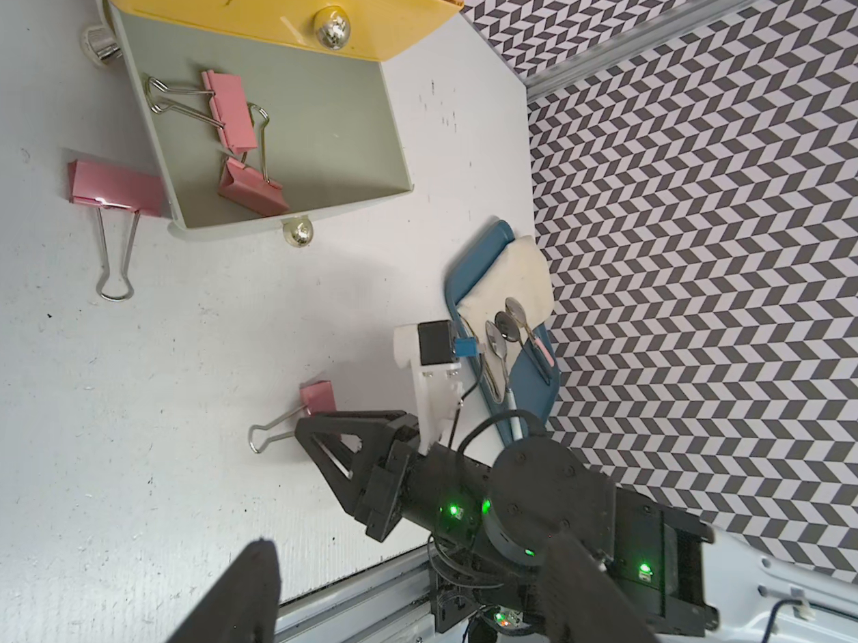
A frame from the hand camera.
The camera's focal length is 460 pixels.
Question: If the camera pans left, will the tilted pink clip near 251,186 drift toward the middle of the frame?
Answer: yes

Question: When the tilted pink clip near 251,186 is pulled away from the corner clip near 117,190, which side of the tilted pink clip near 251,186 goes last, left or right?
Answer: left

Question: Of the right or left border of the picture, which does the corner clip near 117,190 sit nearer to?
Answer: left

